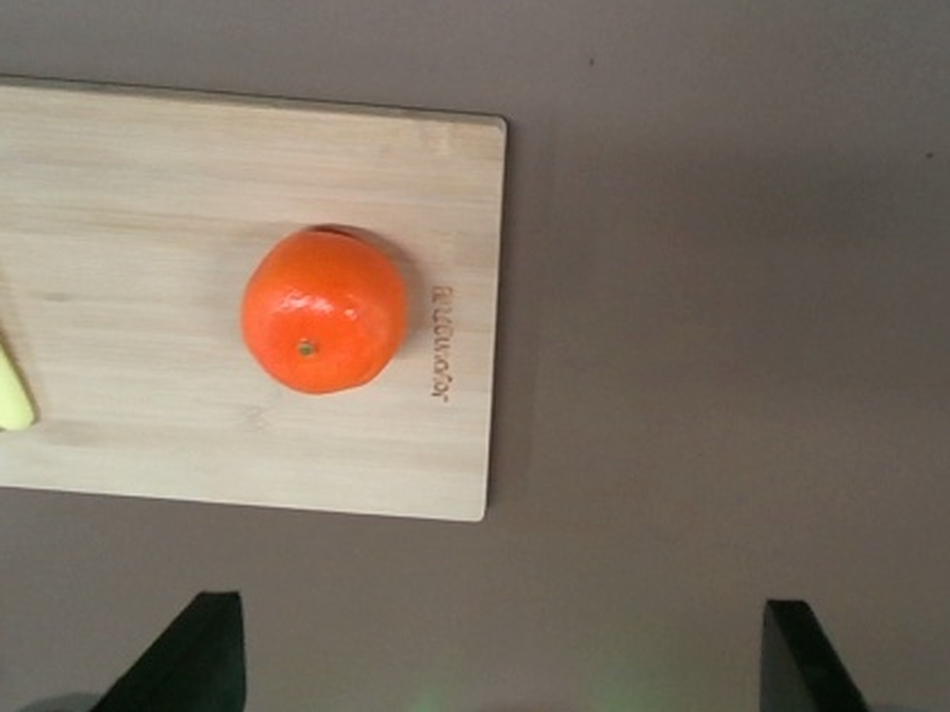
Q1. teleop here, will the orange fit between the pads at 17 cm open? Format: JSON
A1. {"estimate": true}

Q2. If you measured from the camera, would the orange or the board be closer? Format: JSON
A2. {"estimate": "orange"}

